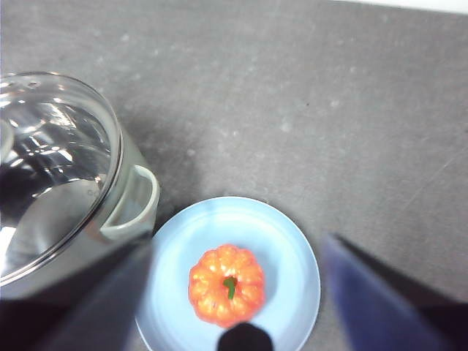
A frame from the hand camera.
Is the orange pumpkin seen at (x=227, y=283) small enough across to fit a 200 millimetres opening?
Yes.
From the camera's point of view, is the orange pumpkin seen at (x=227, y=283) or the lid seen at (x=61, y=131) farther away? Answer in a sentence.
Given the lid seen at (x=61, y=131) and the orange pumpkin seen at (x=227, y=283), the farther one from the lens is the lid.
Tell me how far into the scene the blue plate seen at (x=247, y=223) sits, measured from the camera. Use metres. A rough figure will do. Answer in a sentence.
The depth of the blue plate seen at (x=247, y=223) is 0.40 metres.
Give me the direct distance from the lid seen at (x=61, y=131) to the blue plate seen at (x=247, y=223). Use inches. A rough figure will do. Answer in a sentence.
As the crow flies, the lid seen at (x=61, y=131) to the blue plate seen at (x=247, y=223) is 10 inches.
